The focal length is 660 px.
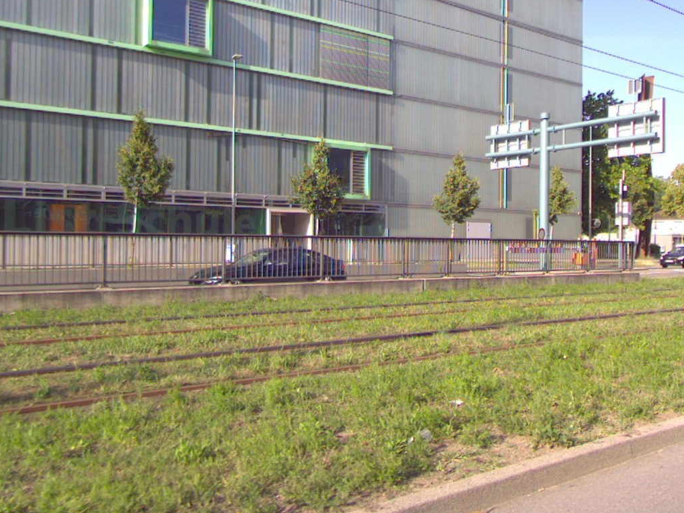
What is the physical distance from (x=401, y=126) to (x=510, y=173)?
466 inches

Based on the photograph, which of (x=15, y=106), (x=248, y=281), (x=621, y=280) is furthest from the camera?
(x=15, y=106)

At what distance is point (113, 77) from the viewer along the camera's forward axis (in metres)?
33.9

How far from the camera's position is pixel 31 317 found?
10.1 metres

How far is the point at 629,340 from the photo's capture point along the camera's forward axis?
27.5 ft

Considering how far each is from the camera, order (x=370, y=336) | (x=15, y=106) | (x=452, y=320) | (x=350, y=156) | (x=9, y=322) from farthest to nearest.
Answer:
1. (x=350, y=156)
2. (x=15, y=106)
3. (x=452, y=320)
4. (x=9, y=322)
5. (x=370, y=336)

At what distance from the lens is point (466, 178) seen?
41.5m

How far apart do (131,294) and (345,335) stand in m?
5.60

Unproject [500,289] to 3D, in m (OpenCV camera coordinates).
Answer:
(3.92, 0.76, 16.49)

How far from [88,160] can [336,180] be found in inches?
512

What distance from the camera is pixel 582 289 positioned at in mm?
16581

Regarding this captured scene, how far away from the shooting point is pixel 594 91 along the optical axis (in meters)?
63.3

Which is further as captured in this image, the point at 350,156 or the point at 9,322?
the point at 350,156

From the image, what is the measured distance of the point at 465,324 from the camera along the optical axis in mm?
9873

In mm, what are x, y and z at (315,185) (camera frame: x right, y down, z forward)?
(-1380, -3563, 34518)

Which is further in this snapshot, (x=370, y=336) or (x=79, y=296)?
(x=79, y=296)

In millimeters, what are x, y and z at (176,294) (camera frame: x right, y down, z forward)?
(-3236, 713, 12950)

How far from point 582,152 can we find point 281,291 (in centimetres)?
5572

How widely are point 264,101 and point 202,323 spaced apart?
31.3m

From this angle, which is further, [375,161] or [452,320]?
[375,161]

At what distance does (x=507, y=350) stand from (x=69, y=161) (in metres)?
29.9

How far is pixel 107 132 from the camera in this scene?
3378 centimetres

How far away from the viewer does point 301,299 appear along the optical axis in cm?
1309
